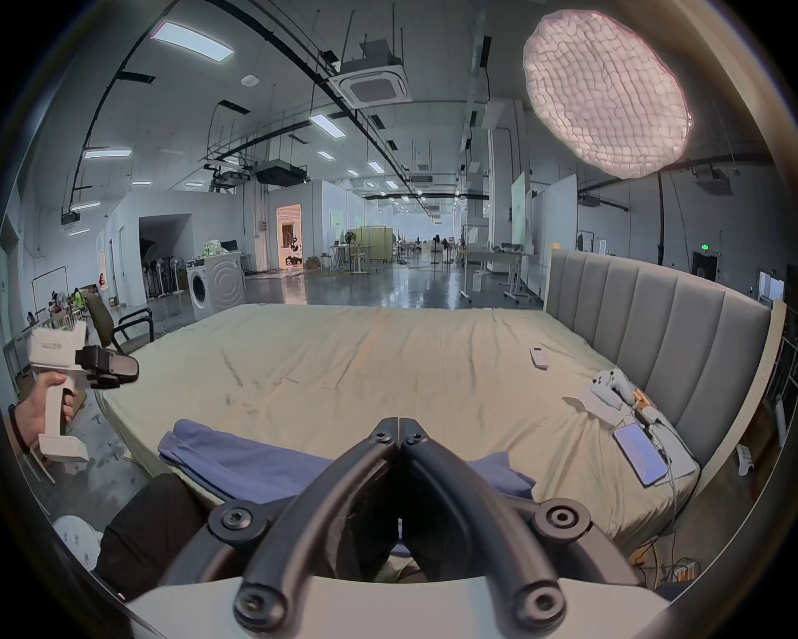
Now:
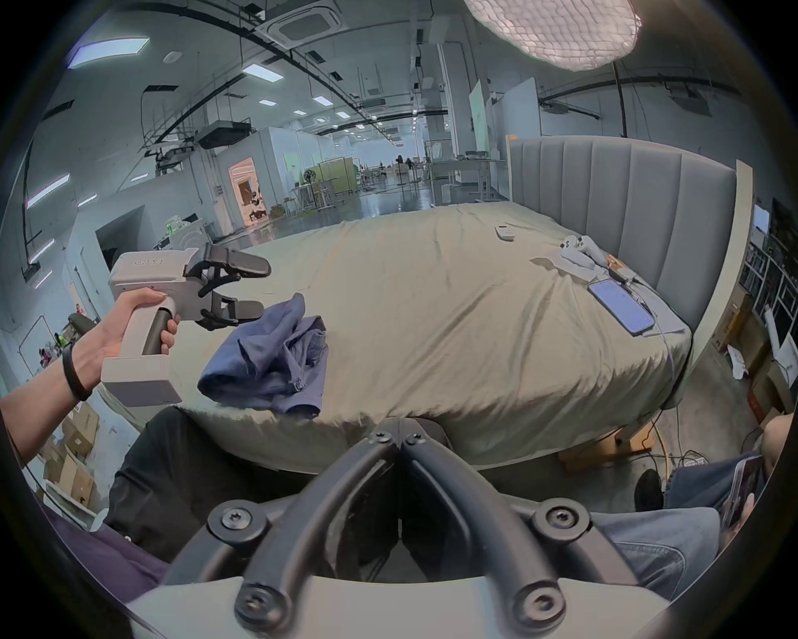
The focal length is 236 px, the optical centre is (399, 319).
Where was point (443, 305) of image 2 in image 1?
[474, 451]
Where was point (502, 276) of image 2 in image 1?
[534, 418]
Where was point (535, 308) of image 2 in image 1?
[561, 461]
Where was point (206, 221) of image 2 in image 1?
[243, 252]
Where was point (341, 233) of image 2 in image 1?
[374, 321]
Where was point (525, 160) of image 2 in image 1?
[566, 273]
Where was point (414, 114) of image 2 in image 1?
[457, 195]
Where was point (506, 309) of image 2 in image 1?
[534, 462]
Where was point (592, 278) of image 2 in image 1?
[618, 422]
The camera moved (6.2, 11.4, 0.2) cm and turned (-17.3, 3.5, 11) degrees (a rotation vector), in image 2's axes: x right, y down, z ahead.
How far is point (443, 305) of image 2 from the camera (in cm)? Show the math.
Match in image 1: (474, 451)
Lens distortion: too large to triangulate
Estimated depth: about 42.9 cm
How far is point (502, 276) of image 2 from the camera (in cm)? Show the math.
Match in image 1: (534, 418)
Lens distortion: too large to triangulate
Estimated depth: about 48.5 cm
